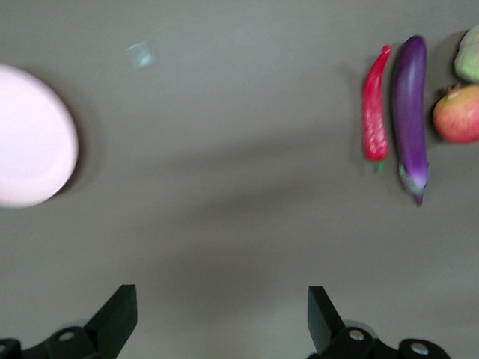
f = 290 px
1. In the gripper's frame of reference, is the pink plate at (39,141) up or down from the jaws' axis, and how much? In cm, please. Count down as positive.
-10.0
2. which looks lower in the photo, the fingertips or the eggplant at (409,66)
the fingertips
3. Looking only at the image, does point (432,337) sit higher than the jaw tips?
no
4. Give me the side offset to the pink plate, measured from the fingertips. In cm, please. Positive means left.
29.6
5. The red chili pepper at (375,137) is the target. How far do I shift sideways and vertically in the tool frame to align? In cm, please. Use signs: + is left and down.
-20.8, -10.5
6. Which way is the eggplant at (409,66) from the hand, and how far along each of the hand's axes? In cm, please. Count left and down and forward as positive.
-23.8, -19.9, 24.5
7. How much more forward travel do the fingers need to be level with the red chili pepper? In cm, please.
27.5
